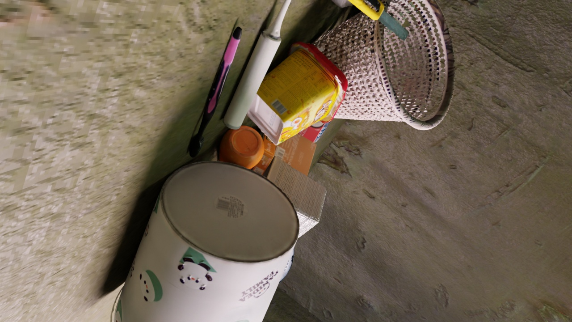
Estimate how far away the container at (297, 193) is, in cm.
71.4
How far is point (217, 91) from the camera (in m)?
0.470
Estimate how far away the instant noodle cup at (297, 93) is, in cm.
62.9
